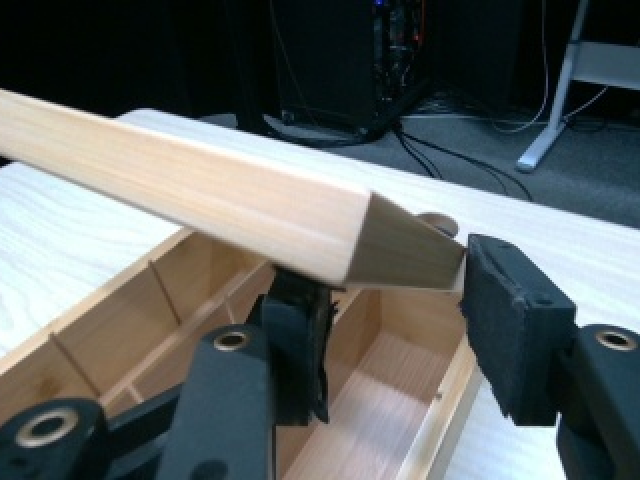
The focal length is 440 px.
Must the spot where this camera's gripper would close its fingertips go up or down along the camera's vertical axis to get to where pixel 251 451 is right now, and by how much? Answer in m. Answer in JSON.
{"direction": "down", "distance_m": 0.017}

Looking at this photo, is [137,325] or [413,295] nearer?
[413,295]

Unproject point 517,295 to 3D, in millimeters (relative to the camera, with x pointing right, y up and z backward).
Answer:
(34, -9, -71)

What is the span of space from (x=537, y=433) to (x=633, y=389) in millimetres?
247

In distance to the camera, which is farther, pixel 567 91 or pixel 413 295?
pixel 567 91

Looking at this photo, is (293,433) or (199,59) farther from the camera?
(199,59)

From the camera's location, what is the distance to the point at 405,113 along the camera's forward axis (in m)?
2.131

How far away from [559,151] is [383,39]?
896 mm

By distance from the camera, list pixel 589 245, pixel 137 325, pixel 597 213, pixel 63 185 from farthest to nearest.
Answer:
pixel 597 213 > pixel 63 185 > pixel 589 245 > pixel 137 325

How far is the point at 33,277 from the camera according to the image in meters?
0.424

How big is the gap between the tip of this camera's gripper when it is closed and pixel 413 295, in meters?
0.172

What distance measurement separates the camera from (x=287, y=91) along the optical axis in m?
1.904

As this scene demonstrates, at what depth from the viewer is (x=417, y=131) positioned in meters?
2.032

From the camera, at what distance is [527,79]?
2047 millimetres

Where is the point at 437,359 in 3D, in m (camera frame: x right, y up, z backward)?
(0.083, -0.084, -0.300)

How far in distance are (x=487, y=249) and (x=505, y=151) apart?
1939 millimetres

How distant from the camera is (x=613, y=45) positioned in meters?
1.557

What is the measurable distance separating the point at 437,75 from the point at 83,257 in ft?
7.172

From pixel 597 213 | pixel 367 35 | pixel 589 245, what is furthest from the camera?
pixel 367 35

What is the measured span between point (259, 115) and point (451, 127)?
0.904m

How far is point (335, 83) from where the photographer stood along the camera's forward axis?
176.3cm

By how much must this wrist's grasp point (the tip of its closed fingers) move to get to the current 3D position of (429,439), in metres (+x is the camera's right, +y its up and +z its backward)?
(0.029, -0.081, -0.076)

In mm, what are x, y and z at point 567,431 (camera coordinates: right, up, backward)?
(39, -30, -65)

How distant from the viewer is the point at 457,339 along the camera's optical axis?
278 millimetres

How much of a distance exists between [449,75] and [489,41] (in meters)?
0.347

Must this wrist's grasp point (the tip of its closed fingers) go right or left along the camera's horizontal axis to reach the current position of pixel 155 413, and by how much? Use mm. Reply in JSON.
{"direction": "left", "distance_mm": 44}

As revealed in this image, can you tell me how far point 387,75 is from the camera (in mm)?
1930
